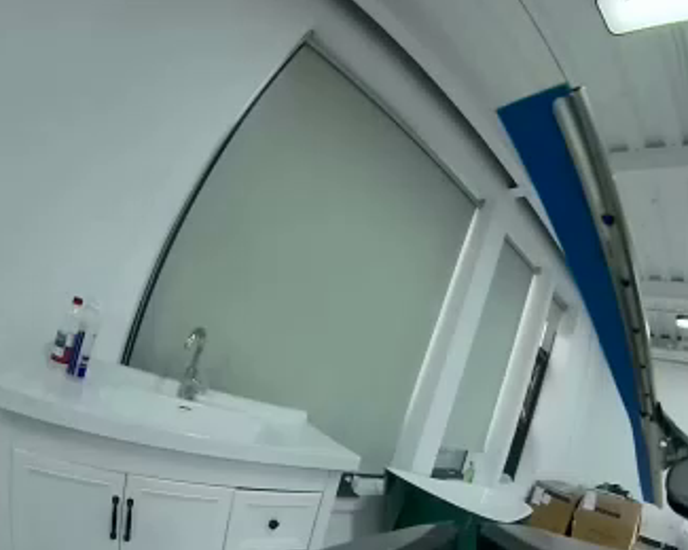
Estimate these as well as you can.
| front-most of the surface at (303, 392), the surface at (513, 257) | surface at (303, 392) |
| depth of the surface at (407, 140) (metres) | 2.1 |
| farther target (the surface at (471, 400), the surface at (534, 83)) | surface at (471, 400) |
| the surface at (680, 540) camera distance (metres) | 1.4 |
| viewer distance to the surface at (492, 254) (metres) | 2.2 |
